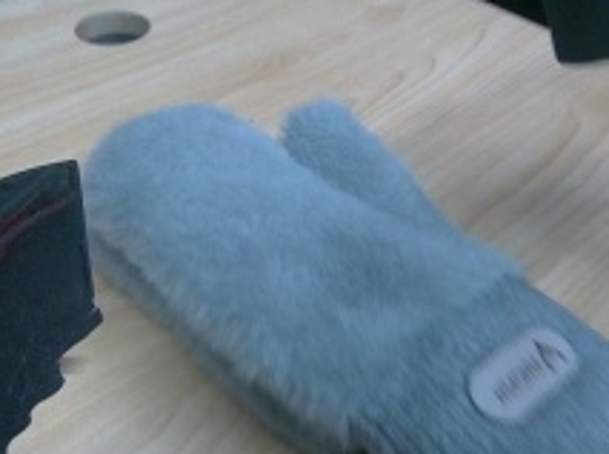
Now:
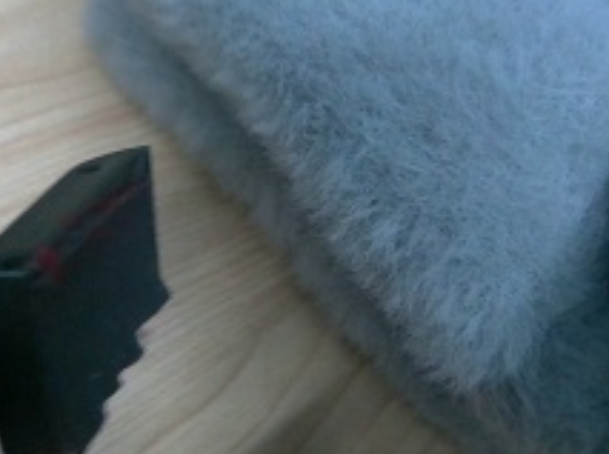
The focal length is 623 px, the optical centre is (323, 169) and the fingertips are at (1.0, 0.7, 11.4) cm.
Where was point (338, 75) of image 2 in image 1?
[175, 246]
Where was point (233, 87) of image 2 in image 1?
[137, 262]
